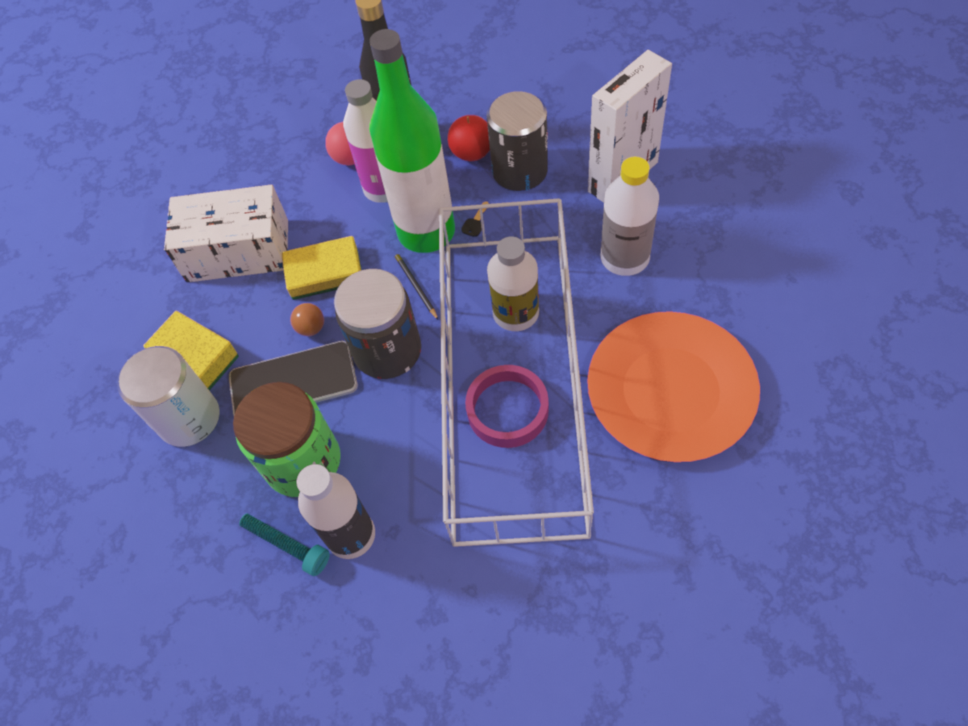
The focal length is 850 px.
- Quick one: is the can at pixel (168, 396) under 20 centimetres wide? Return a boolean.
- True
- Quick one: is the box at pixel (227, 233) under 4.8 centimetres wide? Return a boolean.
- False
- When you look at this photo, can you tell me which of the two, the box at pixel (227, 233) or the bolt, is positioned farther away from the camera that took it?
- The more distant is the box.
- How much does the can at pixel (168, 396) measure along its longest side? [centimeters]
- Estimated 12.2 centimetres.
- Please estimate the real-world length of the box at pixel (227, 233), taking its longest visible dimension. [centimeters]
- 14.9 centimetres, roughly.
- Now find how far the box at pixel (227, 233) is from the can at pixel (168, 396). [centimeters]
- It comes to 24.3 centimetres.
